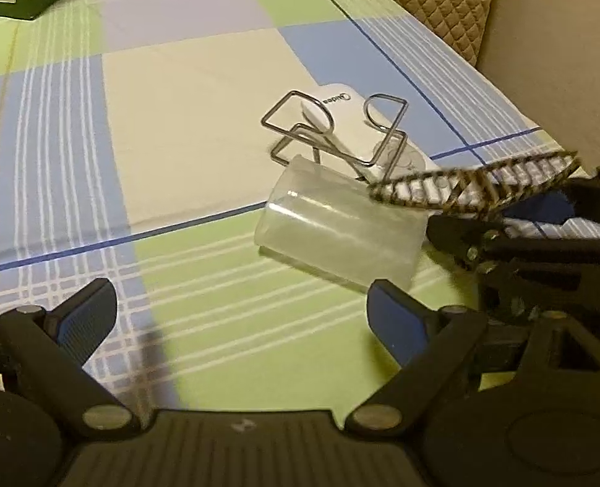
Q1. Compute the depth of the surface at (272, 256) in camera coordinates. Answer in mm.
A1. Approximately 224 mm.

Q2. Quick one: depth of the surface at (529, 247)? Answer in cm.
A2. Approximately 15.8 cm.

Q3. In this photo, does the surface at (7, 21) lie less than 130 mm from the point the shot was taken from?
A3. No.

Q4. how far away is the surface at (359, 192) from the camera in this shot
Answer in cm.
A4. Approximately 23.1 cm.

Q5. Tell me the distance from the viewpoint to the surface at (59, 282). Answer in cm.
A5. Approximately 19.4 cm.

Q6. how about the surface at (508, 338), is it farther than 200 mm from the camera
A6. No.

